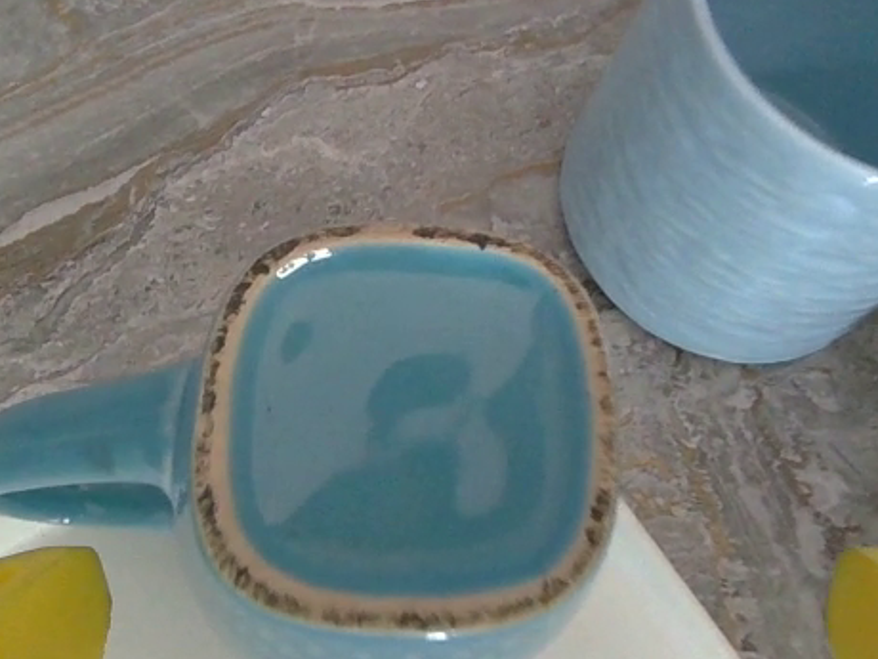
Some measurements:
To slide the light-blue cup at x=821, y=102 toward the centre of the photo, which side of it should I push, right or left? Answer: right
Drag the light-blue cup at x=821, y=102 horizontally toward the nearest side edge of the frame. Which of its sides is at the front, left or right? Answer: right
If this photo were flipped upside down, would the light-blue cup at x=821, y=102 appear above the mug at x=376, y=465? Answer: no
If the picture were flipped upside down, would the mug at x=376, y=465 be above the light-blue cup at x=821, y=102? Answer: yes
